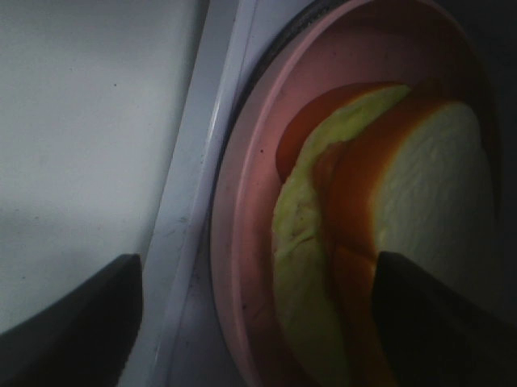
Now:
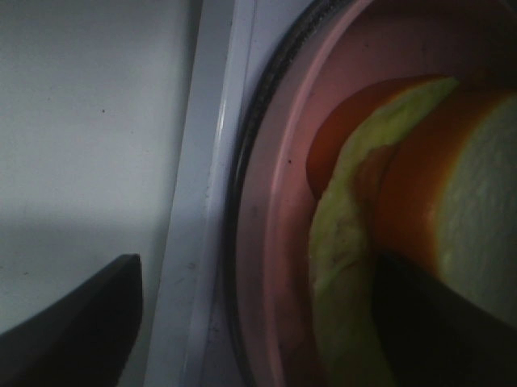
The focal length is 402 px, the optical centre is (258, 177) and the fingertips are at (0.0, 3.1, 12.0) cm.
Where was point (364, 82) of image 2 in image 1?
[331, 85]
